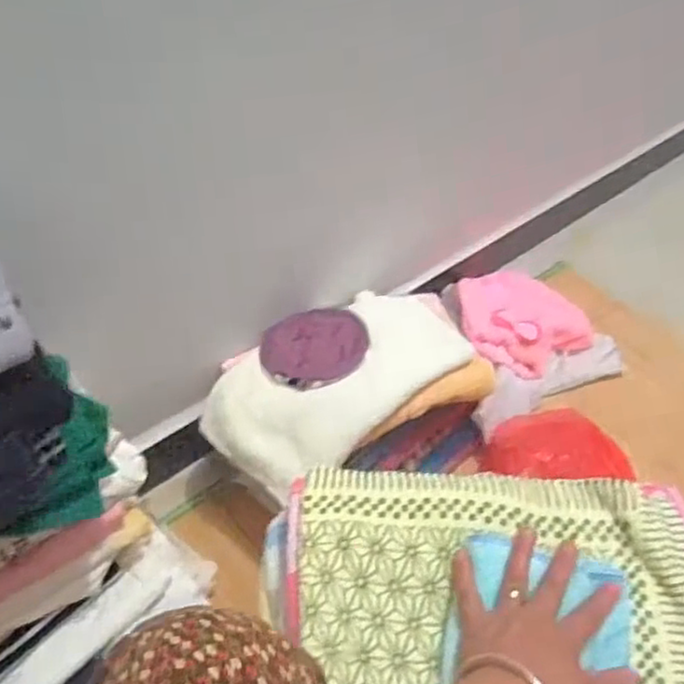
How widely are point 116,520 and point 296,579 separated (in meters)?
0.226

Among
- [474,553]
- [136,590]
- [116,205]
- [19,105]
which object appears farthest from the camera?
[116,205]

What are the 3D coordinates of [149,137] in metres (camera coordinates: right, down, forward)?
(-0.245, -0.261, 0.836)

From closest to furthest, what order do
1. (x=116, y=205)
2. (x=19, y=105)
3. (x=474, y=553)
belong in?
(x=474, y=553) < (x=19, y=105) < (x=116, y=205)

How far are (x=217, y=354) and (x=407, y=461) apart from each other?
0.293m

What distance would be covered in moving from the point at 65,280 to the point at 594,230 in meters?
0.932

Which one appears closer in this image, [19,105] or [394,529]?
[394,529]

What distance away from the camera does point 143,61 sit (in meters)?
0.812

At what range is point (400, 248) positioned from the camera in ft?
3.511

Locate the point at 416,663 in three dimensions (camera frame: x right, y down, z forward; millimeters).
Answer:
(55, 236, 484)

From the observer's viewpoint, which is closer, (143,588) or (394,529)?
(394,529)

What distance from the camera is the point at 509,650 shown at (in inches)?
18.19

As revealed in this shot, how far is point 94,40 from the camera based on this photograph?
778mm

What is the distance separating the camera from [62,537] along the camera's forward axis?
0.594 meters

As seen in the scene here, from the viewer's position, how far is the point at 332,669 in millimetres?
462

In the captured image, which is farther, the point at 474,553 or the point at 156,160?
the point at 156,160

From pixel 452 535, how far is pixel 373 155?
629mm

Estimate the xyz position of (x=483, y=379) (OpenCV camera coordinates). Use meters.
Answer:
(0.186, 0.049, 0.869)

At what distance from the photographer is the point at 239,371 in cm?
81.6

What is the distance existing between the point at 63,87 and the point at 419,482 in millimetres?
607

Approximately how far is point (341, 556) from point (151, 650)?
0.697 feet

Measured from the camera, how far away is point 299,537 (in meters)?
0.533

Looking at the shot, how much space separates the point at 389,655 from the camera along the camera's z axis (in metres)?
0.484
